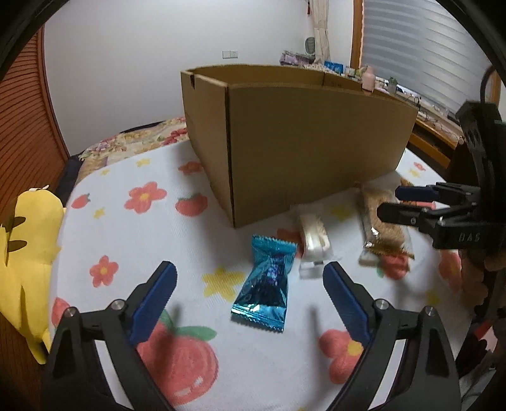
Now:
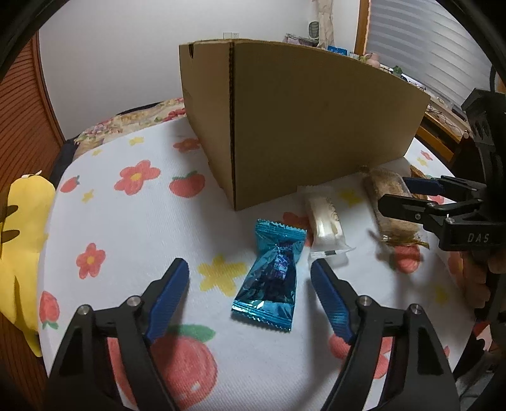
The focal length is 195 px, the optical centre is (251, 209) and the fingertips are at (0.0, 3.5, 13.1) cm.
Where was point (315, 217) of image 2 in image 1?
[305, 232]
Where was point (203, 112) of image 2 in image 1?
[204, 141]
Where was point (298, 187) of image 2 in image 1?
[290, 206]
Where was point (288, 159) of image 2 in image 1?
[279, 182]
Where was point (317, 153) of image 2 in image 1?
[306, 175]
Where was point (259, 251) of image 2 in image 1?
[255, 262]
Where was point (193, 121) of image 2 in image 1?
[196, 146]
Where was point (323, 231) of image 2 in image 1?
[312, 244]
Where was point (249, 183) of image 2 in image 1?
[246, 203]
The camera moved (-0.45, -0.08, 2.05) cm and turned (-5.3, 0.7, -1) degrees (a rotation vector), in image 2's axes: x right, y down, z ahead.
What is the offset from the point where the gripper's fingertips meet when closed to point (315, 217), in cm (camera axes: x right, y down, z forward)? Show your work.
In image 1: (305, 232)
Lens distortion: small
Corrected for the turn = (305, 232) rotated by (5.3, -0.7, 1) degrees = (302, 215)
Shift in x = 302 − 315 = -13 px
Pixels from centre = 302 − 251 = 51 px
Depth = (focal length × move right − pixels from centre × move ahead) / shift = (195 × (-0.45) − 51 × 2.05) / (-13) = (-87.75 − 104.55) / (-13) = -192.3 / (-13) = 14.8 cm
Right of the camera ≈ 5.1 cm
Down from the camera ≈ 0.6 cm
From the fingertips = (right, down, depth) − fingertips = (5.1, 0.6, 14.8) − (0.0, 3.5, 13.1) = (5.1, -2.9, 1.7) cm
Is that point where the fingertips would close? no
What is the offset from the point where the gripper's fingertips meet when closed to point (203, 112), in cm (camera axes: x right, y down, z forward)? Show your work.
In image 1: (204, 141)
Lens distortion: too large to triangulate
Depth by eye ≈ 15.4 cm
Right of the camera ≈ -4.3 cm
Down from the camera ≈ -8.6 cm
From the fingertips = (right, down, depth) − fingertips = (-4.3, -8.6, 15.4) − (0.0, 3.5, 13.1) = (-4.3, -12.1, 2.3) cm
Is that point where the fingertips would close? no
